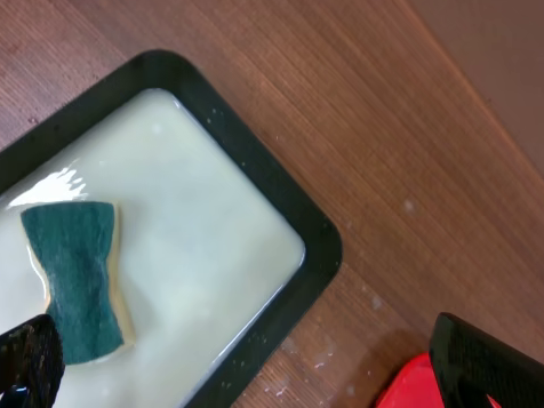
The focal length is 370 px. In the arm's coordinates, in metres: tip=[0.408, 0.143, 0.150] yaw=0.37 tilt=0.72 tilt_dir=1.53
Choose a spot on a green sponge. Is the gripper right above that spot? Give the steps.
Green sponge: at (71, 229)
Spot straight below the gripper: (164, 298)
Offset right in the picture ≈ -0.057 m
Offset up in the picture ≈ 0.039 m
Picture right, in the arm's axes = (cos(yaw), sin(yaw)) = (cos(0.37), sin(0.37)) = (0.932, 0.362)
Picture up, in the arm's axes = (-sin(yaw), cos(yaw)) = (-0.362, 0.932)
Move = offset right · picture right + offset up · picture up = -0.057 · (0.932, 0.362) + 0.039 · (-0.362, 0.932) = (-0.067, 0.016) m
Goal = tip + move = (0.408, 0.143) + (-0.067, 0.016) = (0.341, 0.159) m
Length of the move = √((-0.067)² + 0.016²) = 0.069 m
Lined up (within 0.02 m)? 0.069 ≥ 0.02, so no
